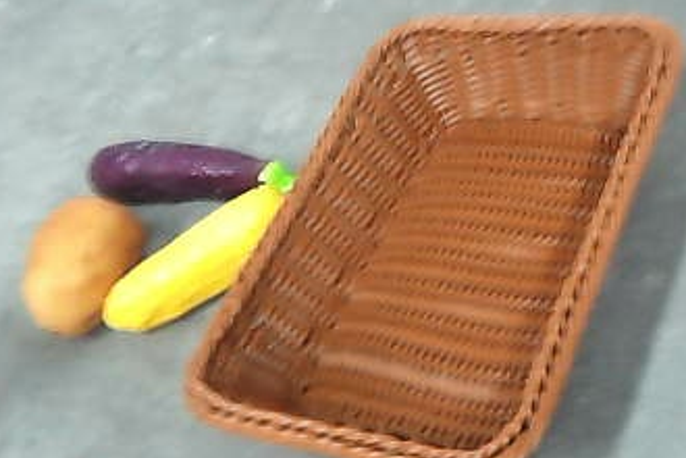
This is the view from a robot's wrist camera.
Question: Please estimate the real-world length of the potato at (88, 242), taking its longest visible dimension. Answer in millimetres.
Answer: 86 mm

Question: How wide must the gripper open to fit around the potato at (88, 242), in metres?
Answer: 0.058 m

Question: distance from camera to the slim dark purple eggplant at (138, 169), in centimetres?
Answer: 62.1 cm

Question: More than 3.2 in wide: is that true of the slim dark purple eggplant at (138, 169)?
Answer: no

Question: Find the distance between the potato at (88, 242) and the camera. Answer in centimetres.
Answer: 56.7 cm

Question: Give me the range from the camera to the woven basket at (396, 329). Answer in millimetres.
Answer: 514 mm

